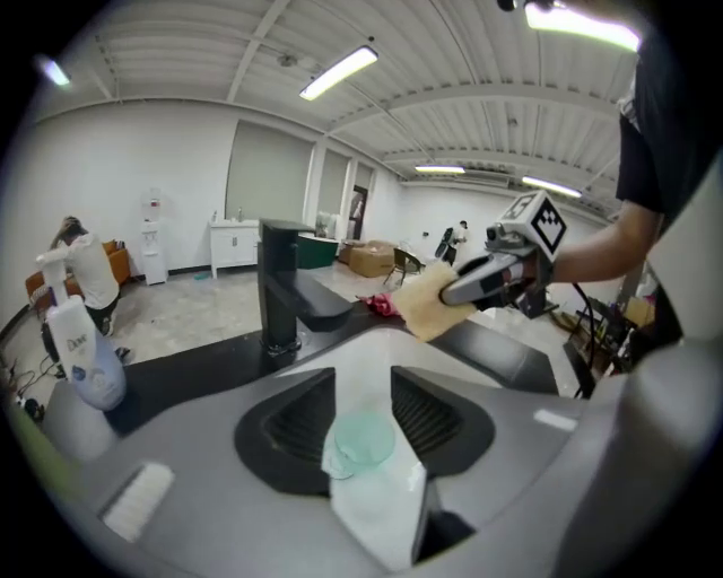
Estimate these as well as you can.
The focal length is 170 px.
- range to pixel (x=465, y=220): 3.80 meters
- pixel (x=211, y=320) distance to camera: 1.23 meters
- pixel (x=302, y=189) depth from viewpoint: 2.98 meters
